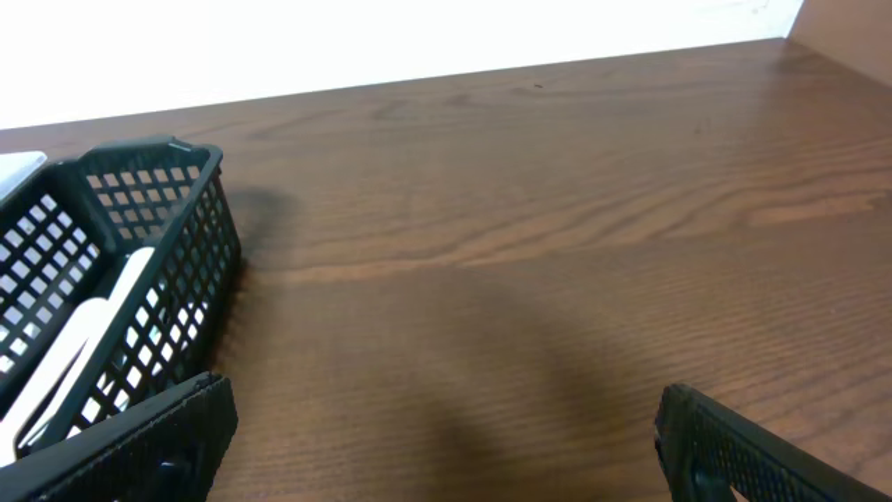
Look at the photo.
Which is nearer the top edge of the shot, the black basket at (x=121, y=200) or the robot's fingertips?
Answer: the black basket at (x=121, y=200)
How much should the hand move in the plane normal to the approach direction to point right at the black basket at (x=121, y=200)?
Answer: 240 millimetres to the left / 34 millimetres down
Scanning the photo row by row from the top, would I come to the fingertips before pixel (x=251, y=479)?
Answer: yes
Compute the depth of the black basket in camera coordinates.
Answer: ~334 millimetres
